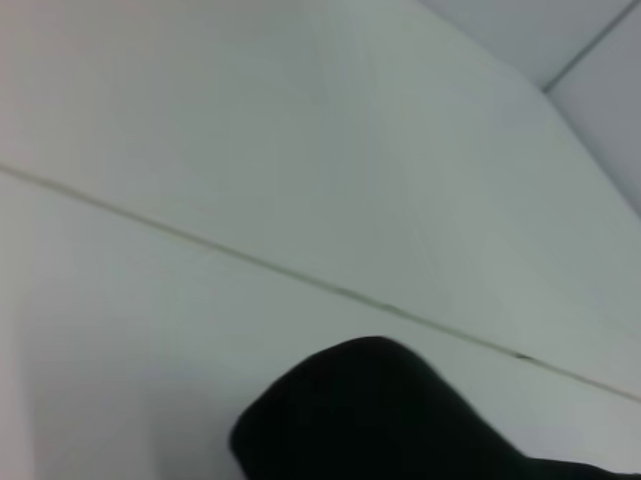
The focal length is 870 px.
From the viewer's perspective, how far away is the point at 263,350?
0.322 metres

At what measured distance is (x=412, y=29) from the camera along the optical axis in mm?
870

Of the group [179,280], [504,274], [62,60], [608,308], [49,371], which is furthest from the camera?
[608,308]

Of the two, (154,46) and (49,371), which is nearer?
(49,371)

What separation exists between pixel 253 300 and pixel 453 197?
0.938 feet

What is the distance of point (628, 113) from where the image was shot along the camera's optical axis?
99.2cm

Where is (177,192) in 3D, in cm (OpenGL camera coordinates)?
(-5.9, 2.0, -36.1)

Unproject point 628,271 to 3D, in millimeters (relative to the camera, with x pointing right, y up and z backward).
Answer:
(265, -28, -764)

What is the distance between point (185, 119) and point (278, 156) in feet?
0.201

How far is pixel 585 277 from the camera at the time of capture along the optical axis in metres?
0.668

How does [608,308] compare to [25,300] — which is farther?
[608,308]

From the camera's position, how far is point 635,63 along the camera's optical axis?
100.1cm

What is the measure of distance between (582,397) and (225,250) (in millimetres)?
249

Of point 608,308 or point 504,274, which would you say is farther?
point 608,308

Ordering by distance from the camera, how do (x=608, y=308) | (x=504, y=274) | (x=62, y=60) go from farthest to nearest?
1. (x=608, y=308)
2. (x=504, y=274)
3. (x=62, y=60)

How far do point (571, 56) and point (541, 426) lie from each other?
725 millimetres

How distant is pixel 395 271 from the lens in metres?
0.450

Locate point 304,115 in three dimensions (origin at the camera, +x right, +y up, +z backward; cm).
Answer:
(-0.9, 7.4, -52.0)

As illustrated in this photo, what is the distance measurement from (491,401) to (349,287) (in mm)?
89

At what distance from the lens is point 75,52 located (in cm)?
38.7

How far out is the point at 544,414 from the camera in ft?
1.467

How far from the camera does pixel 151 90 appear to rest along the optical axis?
1.346 feet

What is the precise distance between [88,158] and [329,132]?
0.217 m
